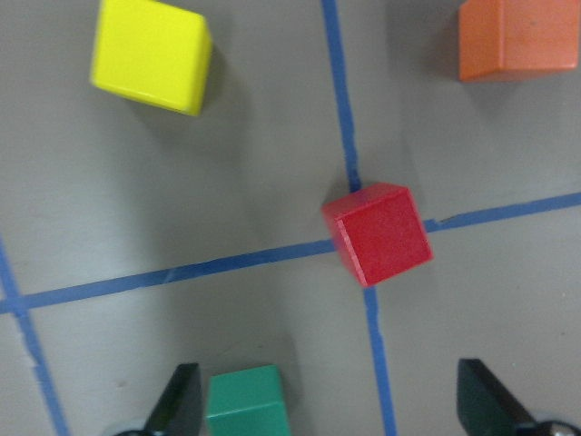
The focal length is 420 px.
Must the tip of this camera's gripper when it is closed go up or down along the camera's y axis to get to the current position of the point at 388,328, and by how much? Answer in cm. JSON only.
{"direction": "down", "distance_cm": 3.5}

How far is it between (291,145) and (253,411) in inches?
7.83

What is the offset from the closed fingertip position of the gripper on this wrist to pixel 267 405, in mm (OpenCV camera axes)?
(-31, 78, 146)

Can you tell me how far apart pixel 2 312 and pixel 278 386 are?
21.8 cm

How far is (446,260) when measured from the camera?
355mm

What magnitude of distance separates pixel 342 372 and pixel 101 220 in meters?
0.23

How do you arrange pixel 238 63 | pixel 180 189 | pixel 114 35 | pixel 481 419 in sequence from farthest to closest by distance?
pixel 180 189 → pixel 238 63 → pixel 114 35 → pixel 481 419

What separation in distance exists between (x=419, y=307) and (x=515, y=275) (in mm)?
89

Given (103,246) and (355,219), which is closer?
(355,219)

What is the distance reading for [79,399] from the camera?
13.34 inches

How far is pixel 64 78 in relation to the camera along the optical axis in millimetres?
298

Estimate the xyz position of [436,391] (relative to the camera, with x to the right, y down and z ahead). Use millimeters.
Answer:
(128, 153, 376)

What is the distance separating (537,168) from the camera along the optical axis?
35.3 centimetres

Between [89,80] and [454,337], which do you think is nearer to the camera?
[89,80]

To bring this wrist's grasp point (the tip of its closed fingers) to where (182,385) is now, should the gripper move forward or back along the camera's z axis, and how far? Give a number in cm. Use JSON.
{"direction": "back", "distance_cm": 3.3}

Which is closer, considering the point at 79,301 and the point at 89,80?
the point at 89,80

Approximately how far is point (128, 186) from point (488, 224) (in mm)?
292

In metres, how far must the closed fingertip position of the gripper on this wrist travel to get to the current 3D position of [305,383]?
0.21

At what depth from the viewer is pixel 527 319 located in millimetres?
375

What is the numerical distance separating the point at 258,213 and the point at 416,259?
0.12 meters

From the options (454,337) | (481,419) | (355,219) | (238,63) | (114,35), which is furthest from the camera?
(454,337)

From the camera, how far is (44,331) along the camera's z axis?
1.070 feet

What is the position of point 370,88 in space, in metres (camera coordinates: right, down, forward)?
(0.060, -0.100, 0.322)

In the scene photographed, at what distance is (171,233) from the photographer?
0.33 meters

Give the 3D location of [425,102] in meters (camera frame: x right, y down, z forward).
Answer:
(0.104, -0.092, 0.330)

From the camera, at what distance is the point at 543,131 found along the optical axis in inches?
13.70

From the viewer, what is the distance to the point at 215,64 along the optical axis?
0.30 meters
